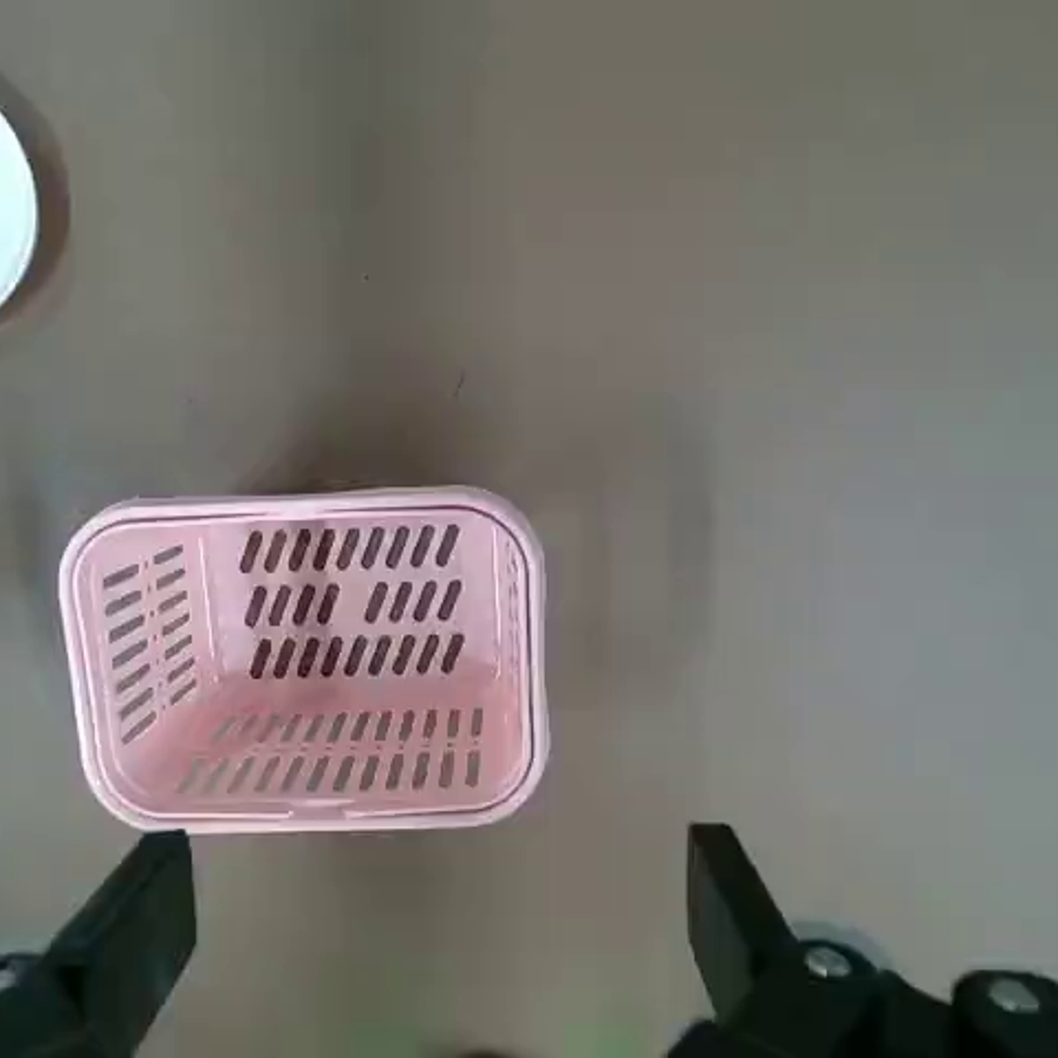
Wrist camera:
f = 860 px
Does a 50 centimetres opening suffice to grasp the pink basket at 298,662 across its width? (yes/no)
Yes.
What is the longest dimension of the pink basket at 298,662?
Roughly 27.2 centimetres.
